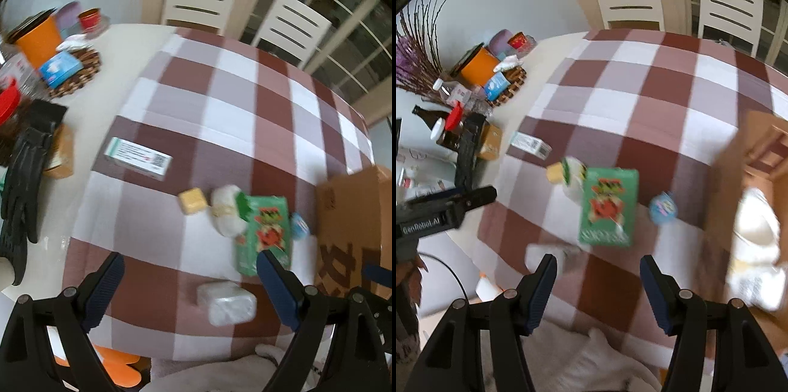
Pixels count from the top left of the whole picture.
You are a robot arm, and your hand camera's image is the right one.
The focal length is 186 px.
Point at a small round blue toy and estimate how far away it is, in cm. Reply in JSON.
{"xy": [663, 208], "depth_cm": 24.2}
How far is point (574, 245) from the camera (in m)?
0.296
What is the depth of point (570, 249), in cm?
27.1
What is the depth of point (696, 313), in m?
0.062
